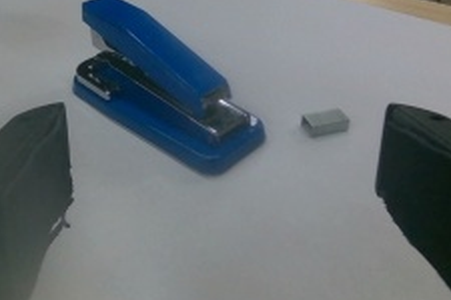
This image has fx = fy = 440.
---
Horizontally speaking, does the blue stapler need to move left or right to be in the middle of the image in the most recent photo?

right

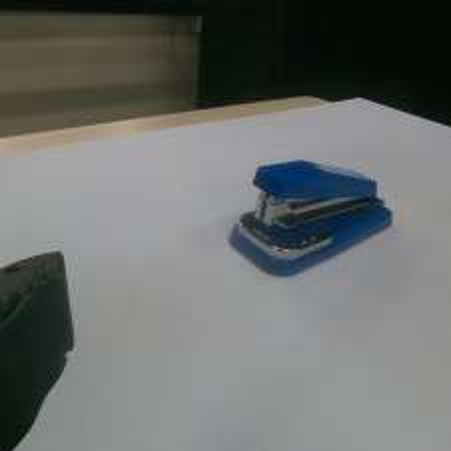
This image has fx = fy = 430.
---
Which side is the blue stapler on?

right

